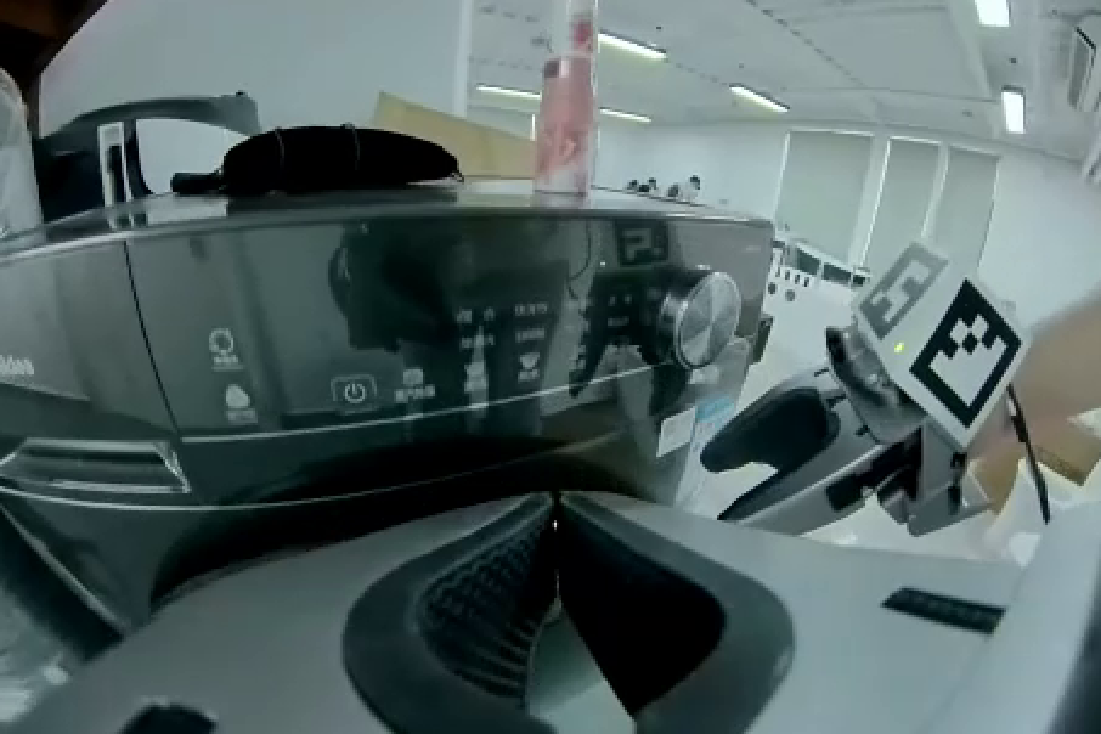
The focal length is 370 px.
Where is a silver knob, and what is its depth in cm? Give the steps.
Location: (698, 319)
Edges: (682, 366), (714, 272)
Span in pixels = √((714 - 682)² + (366 - 272)²) = 99 px
True span ≈ 6.2 cm
Distance = focal length · true span / span in pixels = 370 · 6.2 / 99 = 23.2 cm
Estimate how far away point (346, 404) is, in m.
0.150
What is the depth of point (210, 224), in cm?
10.8
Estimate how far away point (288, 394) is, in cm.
13.8
